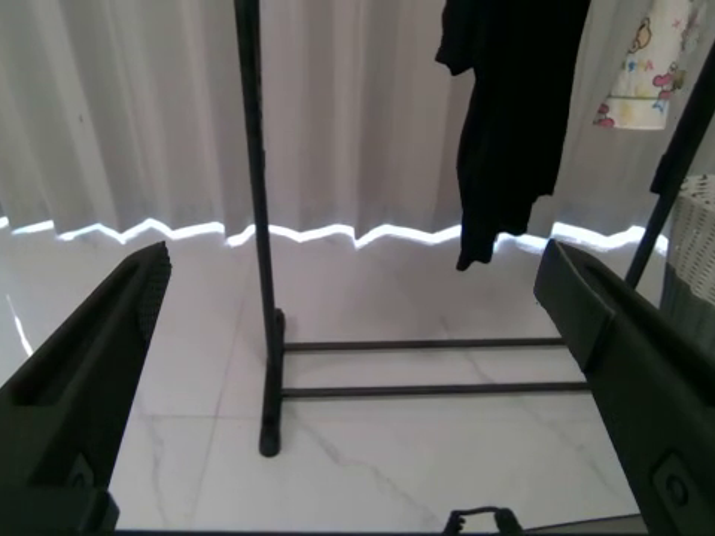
How much distance lies between the point at <617, 244> and the point at <137, 183>, point to point?
A: 0.67 m
B: 1.46 m
C: 3.17 m
Answer: B
Guess how far the point at <456, 319> is from the lens.
A: 1.23 m
B: 0.61 m
Answer: A
Checking: how far is the point at <179, 85> from my camera right now?
A: 1.24 m
B: 0.49 m
C: 1.98 m
D: 0.78 m
Answer: A
Distance of the point at <137, 183> from camera < 0.9 m?
A: No
B: Yes
Answer: A
Who's farther from the camera here, the point at <316, 140> or the point at <589, 219>?
A: the point at <316, 140>
B: the point at <589, 219>
Answer: B
Which has the larger distance to the camera, the point at <617, 244> or the point at <188, 133>?
A: the point at <617, 244>
B: the point at <188, 133>
Answer: A
